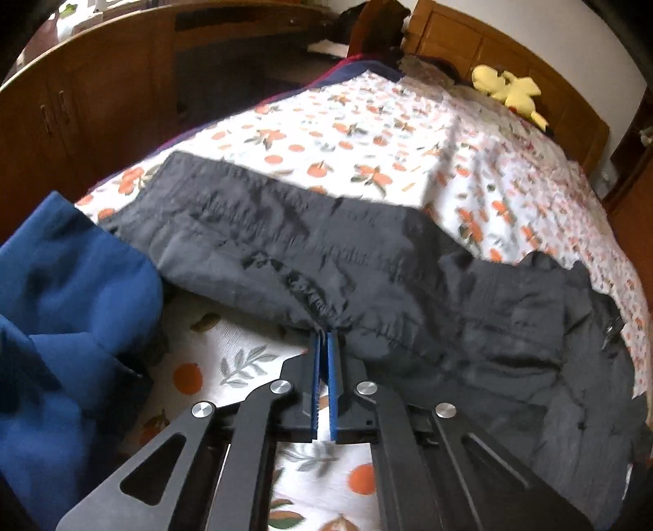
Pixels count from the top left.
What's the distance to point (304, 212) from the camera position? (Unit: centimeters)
21.2
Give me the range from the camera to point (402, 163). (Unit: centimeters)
30.0
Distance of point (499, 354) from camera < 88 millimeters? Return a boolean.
False
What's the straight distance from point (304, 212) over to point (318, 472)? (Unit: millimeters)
198
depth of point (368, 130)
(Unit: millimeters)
355
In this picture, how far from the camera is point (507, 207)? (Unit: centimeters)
31.8
